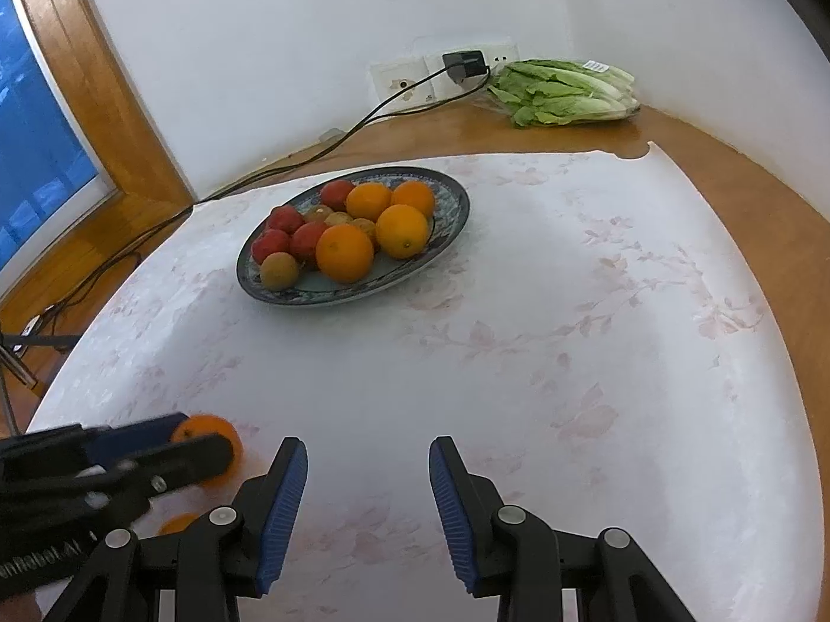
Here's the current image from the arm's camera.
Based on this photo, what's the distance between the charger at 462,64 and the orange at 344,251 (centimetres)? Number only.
42.4

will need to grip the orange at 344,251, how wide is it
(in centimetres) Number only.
3.6

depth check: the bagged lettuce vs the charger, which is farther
charger

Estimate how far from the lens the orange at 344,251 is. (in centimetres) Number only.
20.4

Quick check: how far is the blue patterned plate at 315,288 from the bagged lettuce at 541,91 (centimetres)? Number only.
38.7

